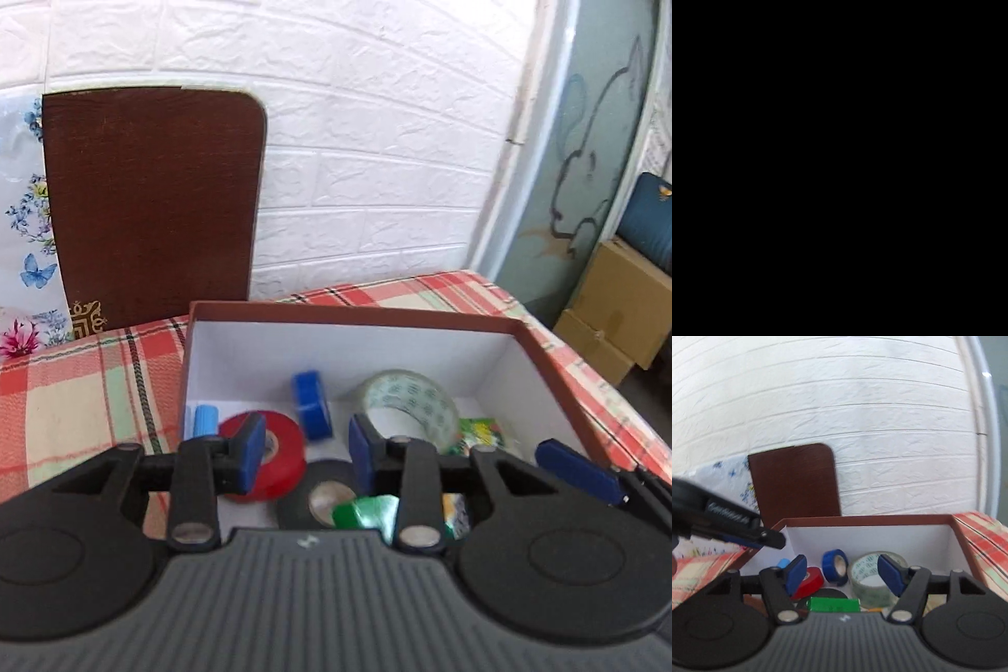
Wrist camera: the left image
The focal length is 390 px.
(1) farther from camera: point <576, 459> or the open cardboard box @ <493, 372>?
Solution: The open cardboard box @ <493, 372>.
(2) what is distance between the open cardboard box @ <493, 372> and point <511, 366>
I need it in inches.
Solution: 1.0 inches.
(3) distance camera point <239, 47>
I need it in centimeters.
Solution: 27.3 centimeters.
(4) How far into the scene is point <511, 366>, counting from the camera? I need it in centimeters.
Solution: 32.7 centimeters.
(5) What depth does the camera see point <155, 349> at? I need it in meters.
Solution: 0.329 meters.
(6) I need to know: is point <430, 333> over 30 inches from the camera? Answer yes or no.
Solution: No.
